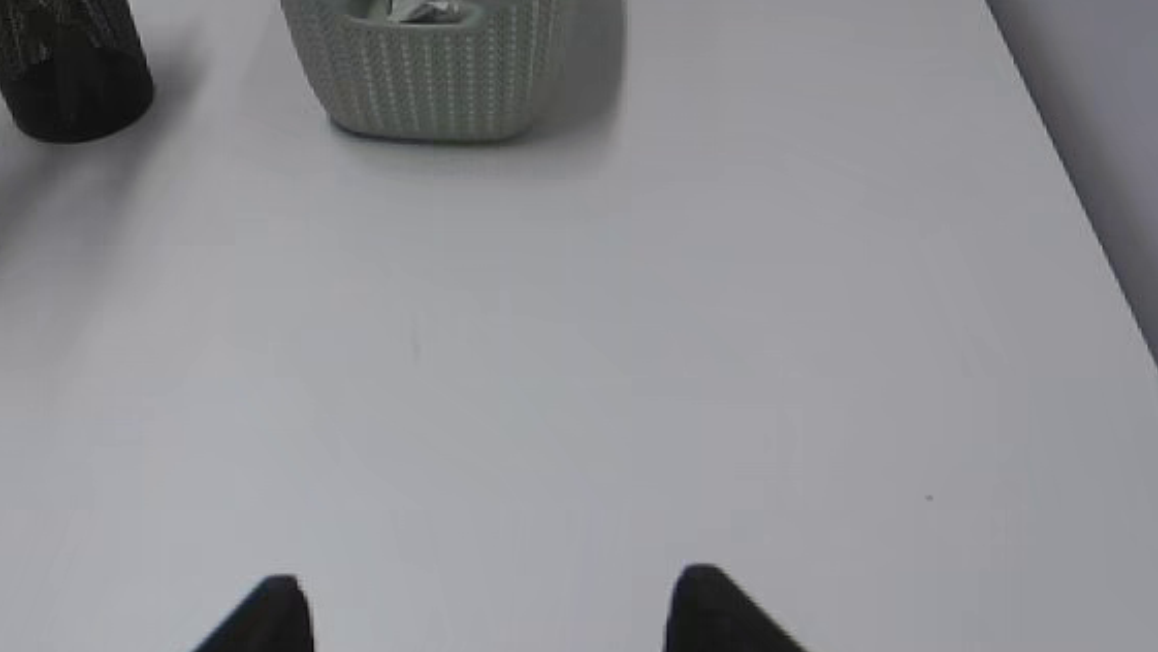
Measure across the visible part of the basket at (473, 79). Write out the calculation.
Actual size: about 12.9 cm
Edge pixels: (302, 61), (562, 61)
Apparent size = 562 - 302 = 260 px
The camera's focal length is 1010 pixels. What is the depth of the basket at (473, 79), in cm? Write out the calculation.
Distance from the camera = focal length * actual size / apparent size = 1010 * 12.9 / 260 = 50.1 cm
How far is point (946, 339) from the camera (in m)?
0.436
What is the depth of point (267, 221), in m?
0.496
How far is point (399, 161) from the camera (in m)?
0.523
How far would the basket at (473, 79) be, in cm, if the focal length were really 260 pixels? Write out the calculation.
Distance from the camera = focal length * actual size / apparent size = 260 * 12.9 / 260 = 12.9 cm
